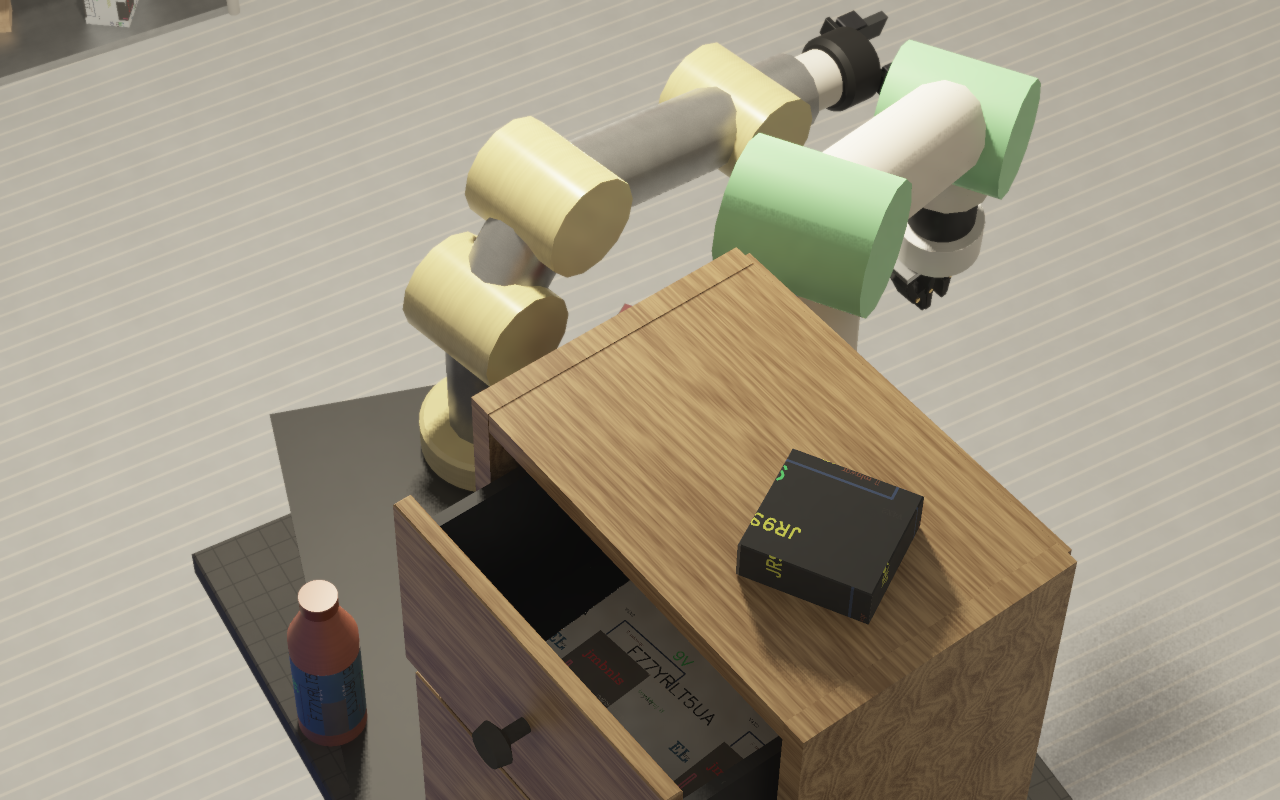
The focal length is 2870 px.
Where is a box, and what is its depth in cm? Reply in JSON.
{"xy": [829, 536], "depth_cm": 152.3}
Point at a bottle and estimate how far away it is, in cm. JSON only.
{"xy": [326, 667], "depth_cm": 219.5}
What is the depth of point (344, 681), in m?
2.218
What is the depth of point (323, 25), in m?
4.064
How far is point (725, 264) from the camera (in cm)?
168.6
